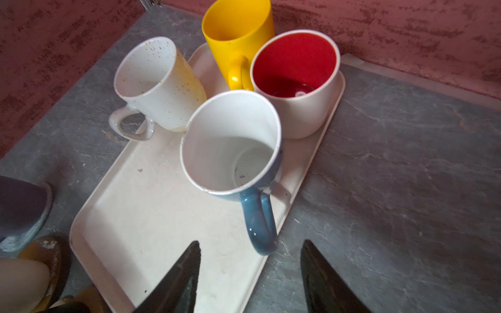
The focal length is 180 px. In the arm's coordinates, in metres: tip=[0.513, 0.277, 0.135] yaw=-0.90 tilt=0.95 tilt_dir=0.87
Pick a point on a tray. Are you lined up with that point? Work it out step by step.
Tray: pixel (145, 213)
Where the gripper would land, going straight down: (257, 250)
Gap right in the picture ≈ -0.177 m
Gap up in the picture ≈ 0.042 m
Picture right, in the arm's axes = (cos(yaw), sin(yaw)) = (cos(-0.90), sin(-0.90)) = (0.622, -0.783)
Picture up, in the arm's axes = (-sin(yaw), cos(yaw)) = (0.783, 0.622)
Move = gap right * picture right + gap up * picture up = -0.177 * (0.622, -0.783) + 0.042 * (0.783, 0.622) = (-0.077, 0.165) m
Goal = tip + move = (0.513, 0.277) + (-0.077, 0.165) = (0.436, 0.442) m
Distance to move = sqrt((-0.077)^2 + 0.165^2) = 0.182 m
Lined up (within 0.02 m)? 0.182 >= 0.02, so no
